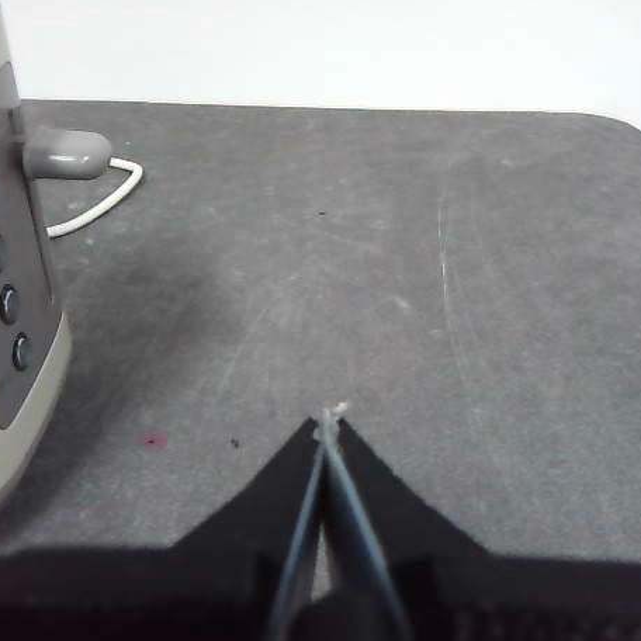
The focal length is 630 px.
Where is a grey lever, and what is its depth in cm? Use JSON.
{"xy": [54, 153], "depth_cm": 22.3}
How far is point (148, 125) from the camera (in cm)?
64.0
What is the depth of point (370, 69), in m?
0.706
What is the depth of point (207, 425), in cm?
29.4
